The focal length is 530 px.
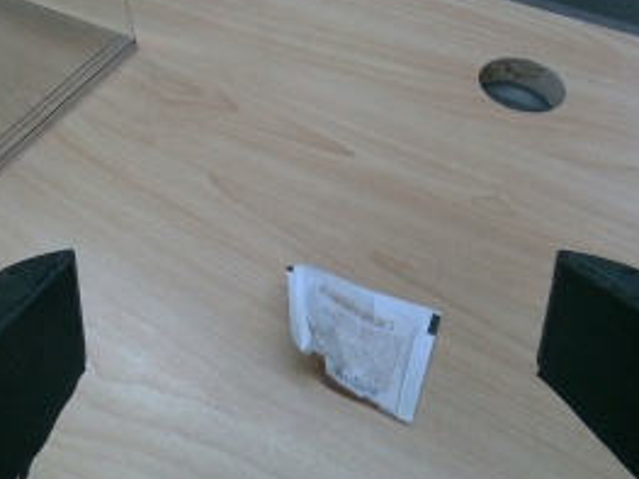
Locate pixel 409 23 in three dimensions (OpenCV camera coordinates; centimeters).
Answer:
(5.8, -14.2, 35.4)

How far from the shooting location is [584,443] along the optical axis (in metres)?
0.206

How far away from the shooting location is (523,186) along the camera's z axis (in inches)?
10.95

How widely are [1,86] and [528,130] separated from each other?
0.303 meters

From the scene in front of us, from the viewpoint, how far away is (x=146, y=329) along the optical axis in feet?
0.707

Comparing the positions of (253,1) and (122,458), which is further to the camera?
(253,1)

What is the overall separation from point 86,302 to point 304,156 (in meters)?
0.131

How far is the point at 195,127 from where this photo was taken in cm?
28.5

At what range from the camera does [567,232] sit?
0.263 meters

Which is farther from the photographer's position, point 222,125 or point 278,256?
point 222,125

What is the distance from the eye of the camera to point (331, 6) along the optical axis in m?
0.360

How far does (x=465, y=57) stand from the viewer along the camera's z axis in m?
0.337

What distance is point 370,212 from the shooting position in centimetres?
26.0

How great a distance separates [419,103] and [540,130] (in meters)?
0.067

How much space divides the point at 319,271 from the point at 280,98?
0.122 m

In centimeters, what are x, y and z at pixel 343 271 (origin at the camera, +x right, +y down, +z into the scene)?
(1.0, 1.4, 24.0)

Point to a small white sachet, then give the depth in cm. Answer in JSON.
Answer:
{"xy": [368, 339], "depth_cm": 21.7}

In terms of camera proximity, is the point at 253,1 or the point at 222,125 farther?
the point at 253,1
